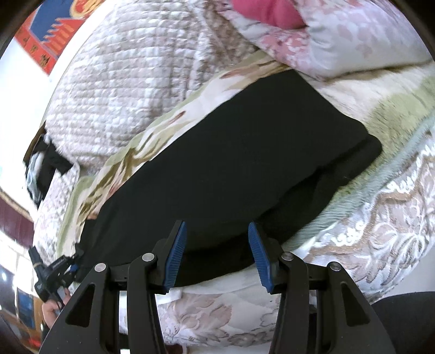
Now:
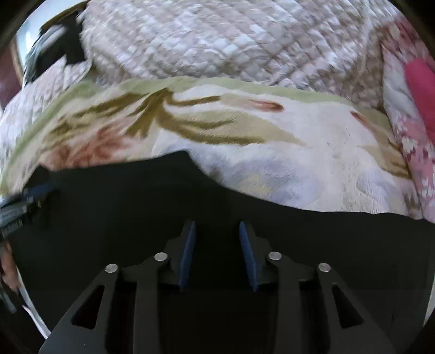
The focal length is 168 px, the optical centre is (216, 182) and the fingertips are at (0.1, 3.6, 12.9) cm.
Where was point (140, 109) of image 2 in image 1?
[123, 167]
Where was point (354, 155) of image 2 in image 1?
[219, 100]
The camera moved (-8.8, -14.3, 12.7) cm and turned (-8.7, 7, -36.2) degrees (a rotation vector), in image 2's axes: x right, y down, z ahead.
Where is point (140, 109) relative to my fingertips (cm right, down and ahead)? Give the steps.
Match in image 1: (123, 167)
Lens distortion: too large to triangulate
Estimated depth ≈ 26.3 cm
Right of the camera ≈ -14.0 cm
Down from the camera ≈ -13.4 cm
From the fingertips = (right, down, depth) − fingertips = (-14.0, -13.4, 26.3) − (0.1, 3.6, 12.9) = (-14.1, -17.0, 13.4) cm
Between the fingers? no
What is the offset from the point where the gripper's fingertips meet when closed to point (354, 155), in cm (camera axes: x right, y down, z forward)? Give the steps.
Match in image 1: (219, 100)
Lens distortion: too large to triangulate
Estimated depth ≈ 14.6 cm
Right of the camera ≈ 16.3 cm
Down from the camera ≈ -3.2 cm
From the fingertips = (right, down, depth) − fingertips = (16.3, -3.2, 14.6) − (0.1, 3.6, 12.9) = (16.2, -6.8, 1.7) cm
Between the fingers? no
